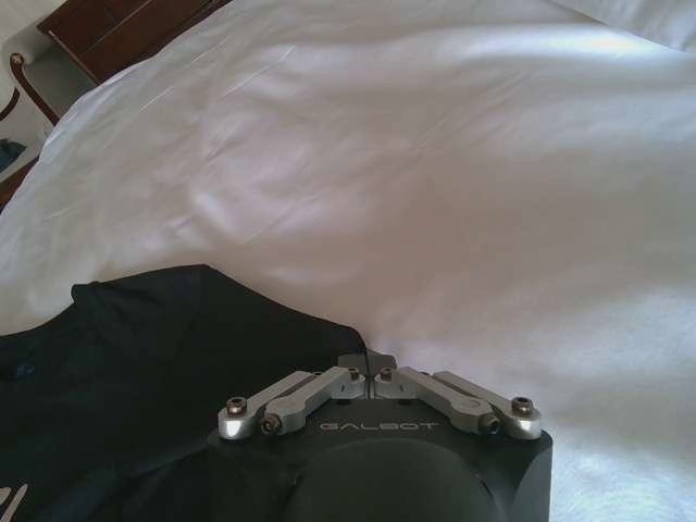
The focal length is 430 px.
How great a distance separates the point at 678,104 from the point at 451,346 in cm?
18.7

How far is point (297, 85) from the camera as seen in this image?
0.52 metres

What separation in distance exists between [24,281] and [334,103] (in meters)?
0.50

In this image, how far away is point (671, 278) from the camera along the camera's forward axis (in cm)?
18.1

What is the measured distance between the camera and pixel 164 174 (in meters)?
0.57

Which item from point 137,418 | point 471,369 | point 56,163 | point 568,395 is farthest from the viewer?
point 56,163

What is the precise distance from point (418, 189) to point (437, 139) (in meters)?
0.05

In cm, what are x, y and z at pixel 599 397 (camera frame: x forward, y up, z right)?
(16.5, -5.2, 10.0)

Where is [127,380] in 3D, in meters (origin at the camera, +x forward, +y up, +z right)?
(0.351, -0.096, -0.179)

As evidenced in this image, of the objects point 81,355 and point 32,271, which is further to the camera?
point 32,271

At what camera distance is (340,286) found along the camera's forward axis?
28.6 centimetres

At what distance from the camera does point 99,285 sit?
0.45m

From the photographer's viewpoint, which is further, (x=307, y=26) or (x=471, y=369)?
(x=307, y=26)

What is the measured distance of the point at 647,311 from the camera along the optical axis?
176 mm

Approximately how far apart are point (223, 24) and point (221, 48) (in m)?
0.24

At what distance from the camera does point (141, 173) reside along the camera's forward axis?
0.62m

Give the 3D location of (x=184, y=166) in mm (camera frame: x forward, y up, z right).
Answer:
(553, 128, -207)

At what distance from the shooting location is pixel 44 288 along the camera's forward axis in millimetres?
540

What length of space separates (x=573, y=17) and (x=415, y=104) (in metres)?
0.13

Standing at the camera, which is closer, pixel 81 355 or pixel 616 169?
pixel 616 169

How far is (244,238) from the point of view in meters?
0.39

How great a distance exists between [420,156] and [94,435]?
0.34m

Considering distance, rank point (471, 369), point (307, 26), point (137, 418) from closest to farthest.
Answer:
point (471, 369)
point (137, 418)
point (307, 26)
